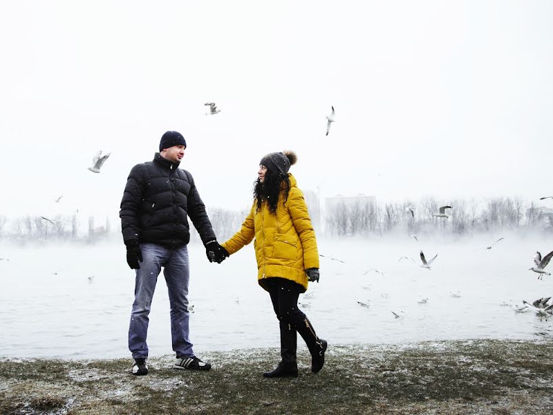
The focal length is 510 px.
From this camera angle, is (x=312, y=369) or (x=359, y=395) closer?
(x=359, y=395)

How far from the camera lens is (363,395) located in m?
4.09

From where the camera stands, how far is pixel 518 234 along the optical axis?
75734mm

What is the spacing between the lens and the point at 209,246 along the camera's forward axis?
5.43m

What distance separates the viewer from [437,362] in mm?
5162

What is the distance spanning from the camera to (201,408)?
378cm

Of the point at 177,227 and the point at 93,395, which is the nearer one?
the point at 93,395

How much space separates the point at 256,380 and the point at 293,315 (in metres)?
0.68

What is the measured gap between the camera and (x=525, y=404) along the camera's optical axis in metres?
3.77

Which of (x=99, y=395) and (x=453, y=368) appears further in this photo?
(x=453, y=368)

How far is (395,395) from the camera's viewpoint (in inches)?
160

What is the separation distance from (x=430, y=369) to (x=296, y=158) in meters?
2.46

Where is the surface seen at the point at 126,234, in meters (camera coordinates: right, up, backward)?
(-1.49, -0.26, -5.00)

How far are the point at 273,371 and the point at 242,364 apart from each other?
665mm

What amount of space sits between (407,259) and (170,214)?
35624 mm

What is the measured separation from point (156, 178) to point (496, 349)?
4300 mm

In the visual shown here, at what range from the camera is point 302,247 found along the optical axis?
4.87 meters

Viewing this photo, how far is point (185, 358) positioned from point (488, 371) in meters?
2.92

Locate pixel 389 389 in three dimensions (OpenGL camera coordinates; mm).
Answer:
(938, -1514, -4248)

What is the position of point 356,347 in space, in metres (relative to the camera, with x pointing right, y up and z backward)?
(1.00, -1.75, -6.38)

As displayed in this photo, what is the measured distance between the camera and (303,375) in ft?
15.7
